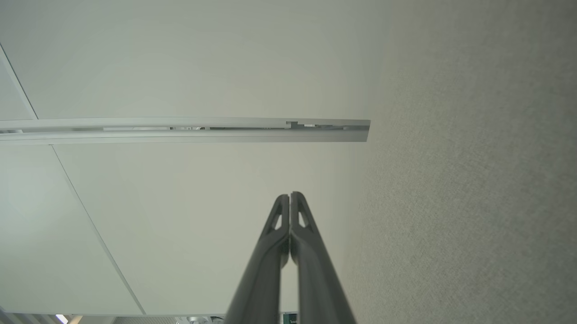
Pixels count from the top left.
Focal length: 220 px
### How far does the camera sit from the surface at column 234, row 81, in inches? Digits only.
23.8

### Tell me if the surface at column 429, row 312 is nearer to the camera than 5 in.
no

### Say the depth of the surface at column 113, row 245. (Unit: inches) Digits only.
33.5

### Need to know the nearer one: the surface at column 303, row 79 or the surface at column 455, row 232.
surface at column 455, row 232

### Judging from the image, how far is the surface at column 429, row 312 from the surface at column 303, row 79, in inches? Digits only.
22.6

